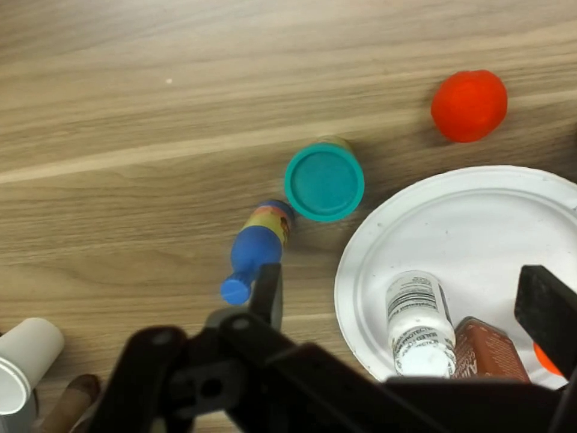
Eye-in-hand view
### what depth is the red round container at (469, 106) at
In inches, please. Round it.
About 10 inches.

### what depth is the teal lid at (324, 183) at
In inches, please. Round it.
About 11 inches.

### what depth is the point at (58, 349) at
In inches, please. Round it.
About 17 inches.

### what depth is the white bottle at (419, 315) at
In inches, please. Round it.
About 12 inches.

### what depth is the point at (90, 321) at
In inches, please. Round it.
About 17 inches.

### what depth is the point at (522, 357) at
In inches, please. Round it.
About 14 inches.

